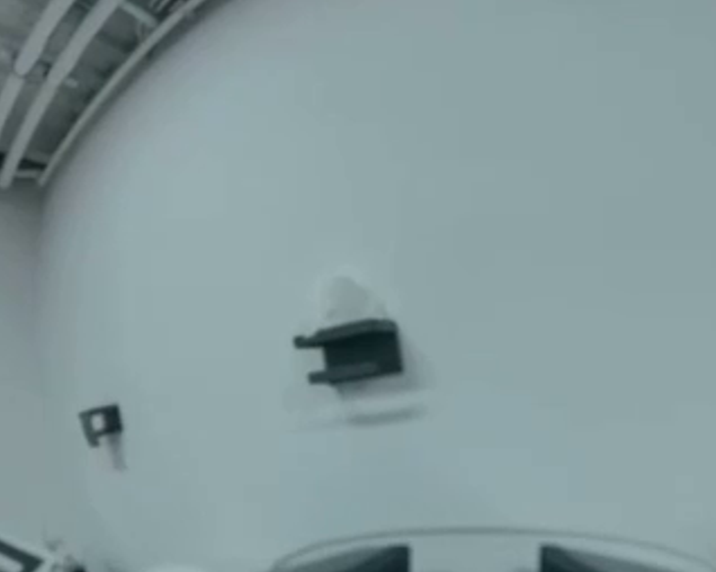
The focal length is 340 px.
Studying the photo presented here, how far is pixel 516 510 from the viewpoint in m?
0.455

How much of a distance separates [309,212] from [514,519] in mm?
748

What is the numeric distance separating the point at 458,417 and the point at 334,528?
15.59 inches

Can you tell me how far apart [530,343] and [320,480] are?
0.526 m

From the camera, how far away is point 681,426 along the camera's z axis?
0.344m

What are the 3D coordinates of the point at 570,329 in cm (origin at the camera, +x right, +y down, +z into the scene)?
(33.9, 5.7, 47.3)

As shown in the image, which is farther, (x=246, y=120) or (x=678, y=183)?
(x=246, y=120)

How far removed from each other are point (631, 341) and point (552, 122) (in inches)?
16.53

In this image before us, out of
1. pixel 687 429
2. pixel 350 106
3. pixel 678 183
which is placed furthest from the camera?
pixel 350 106

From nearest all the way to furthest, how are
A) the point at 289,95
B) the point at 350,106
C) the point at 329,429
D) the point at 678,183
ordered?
the point at 678,183
the point at 329,429
the point at 350,106
the point at 289,95

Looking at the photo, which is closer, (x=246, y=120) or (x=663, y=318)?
(x=663, y=318)

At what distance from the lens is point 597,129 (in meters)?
0.507

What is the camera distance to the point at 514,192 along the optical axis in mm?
562

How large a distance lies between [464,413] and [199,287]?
765 millimetres

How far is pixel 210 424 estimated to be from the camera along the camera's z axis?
0.865 meters

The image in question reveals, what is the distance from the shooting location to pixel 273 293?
2.612 feet

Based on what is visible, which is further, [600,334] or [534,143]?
[534,143]

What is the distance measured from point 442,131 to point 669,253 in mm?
473

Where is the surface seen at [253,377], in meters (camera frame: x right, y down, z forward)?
(-0.252, 0.202, 0.798)

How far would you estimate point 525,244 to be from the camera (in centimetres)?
53.6

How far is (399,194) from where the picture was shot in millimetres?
675

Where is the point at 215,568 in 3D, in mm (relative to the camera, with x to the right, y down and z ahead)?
(-513, 815, 836)

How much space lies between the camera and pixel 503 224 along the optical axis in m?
0.563
